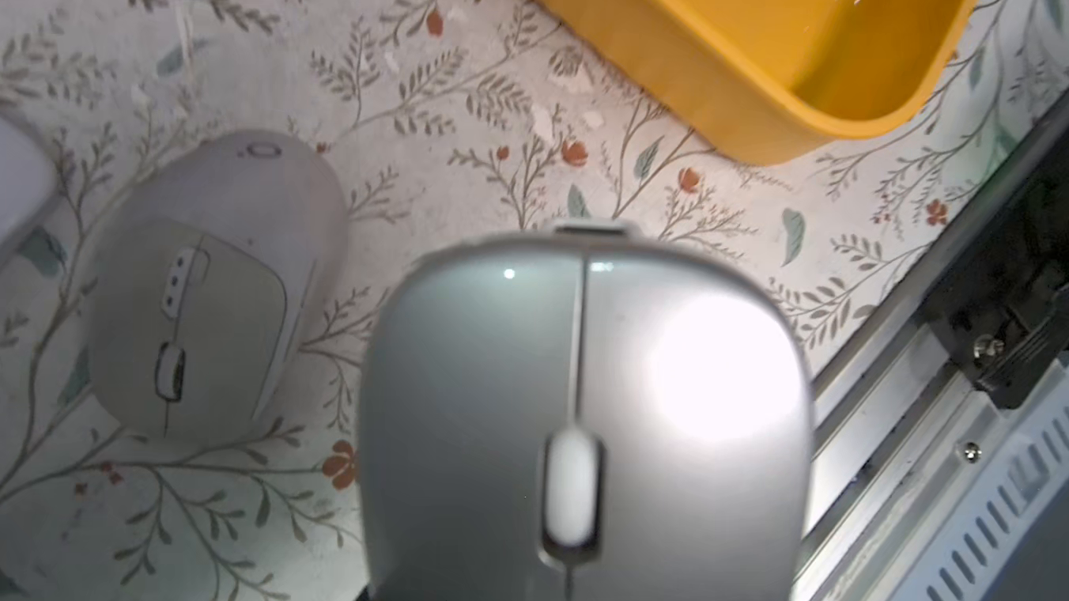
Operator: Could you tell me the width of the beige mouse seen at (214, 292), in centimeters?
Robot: roughly 7.2 cm
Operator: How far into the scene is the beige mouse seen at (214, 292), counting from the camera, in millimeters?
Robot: roughly 165 mm
